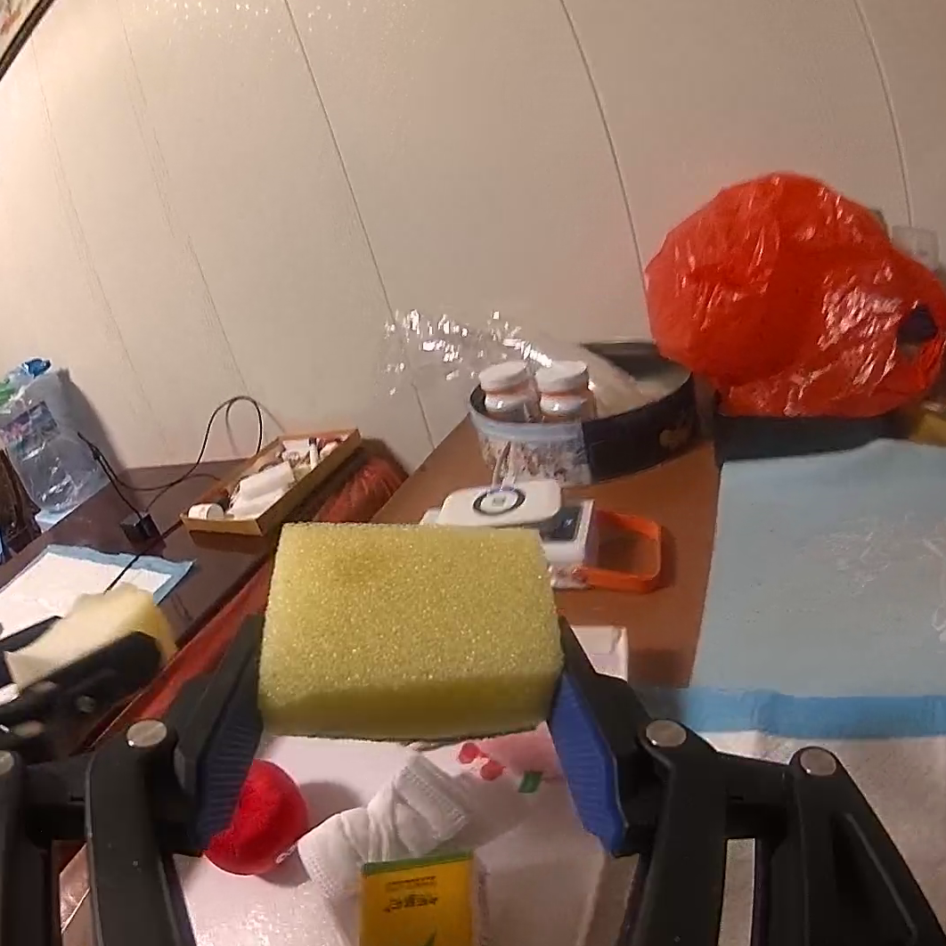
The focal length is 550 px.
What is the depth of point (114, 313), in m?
1.173
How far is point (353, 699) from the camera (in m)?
0.095
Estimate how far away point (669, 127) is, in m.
0.508
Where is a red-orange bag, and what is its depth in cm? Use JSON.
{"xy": [783, 293], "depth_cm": 36.8}
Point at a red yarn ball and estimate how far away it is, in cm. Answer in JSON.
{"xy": [268, 819], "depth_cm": 24.3}
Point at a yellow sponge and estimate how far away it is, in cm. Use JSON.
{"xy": [397, 631], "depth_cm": 10.1}
